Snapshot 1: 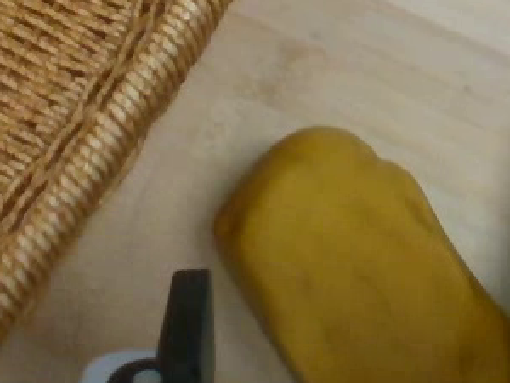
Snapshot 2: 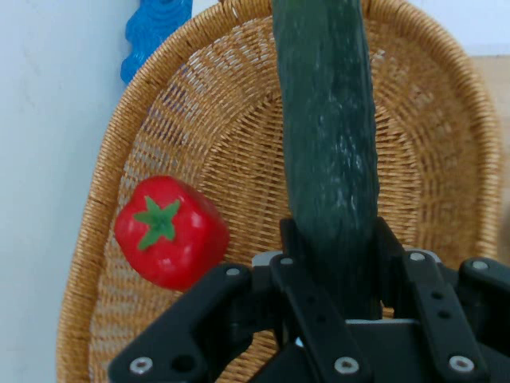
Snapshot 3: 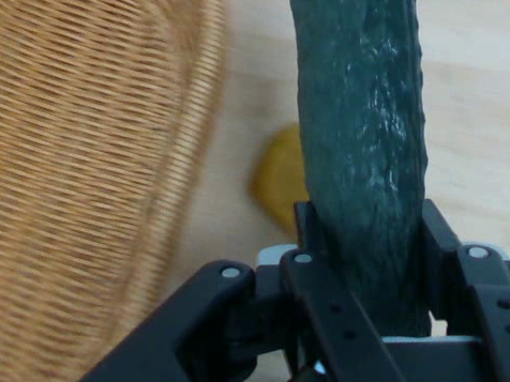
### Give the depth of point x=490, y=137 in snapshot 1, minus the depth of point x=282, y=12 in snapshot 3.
-6.3 centimeters.

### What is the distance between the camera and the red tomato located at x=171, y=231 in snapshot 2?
Approx. 31.1 centimeters.

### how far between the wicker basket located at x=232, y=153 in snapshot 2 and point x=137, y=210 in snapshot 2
Approx. 9.9 centimeters.

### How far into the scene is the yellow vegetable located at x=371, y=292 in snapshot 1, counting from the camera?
Approx. 23.9 centimeters.

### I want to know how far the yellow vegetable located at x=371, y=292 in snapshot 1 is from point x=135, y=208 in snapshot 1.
Approx. 9.2 centimeters.

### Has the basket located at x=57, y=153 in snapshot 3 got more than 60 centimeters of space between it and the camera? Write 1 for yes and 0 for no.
0

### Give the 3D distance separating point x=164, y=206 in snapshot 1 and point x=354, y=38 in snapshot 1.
Approx. 7.8 centimeters.

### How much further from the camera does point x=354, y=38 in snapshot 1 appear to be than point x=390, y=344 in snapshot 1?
Approx. 8.1 centimeters.

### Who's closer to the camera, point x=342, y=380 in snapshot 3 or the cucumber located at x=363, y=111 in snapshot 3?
Point x=342, y=380 in snapshot 3.

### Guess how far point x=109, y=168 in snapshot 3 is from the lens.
Approx. 35.9 centimeters.

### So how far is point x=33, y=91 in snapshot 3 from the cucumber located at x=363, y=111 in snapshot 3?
Approx. 27.0 centimeters.

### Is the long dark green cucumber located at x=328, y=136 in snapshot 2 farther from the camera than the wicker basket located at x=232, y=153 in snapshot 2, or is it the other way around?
The wicker basket.

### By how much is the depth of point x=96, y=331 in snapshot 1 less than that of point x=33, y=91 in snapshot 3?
8.8 centimeters.

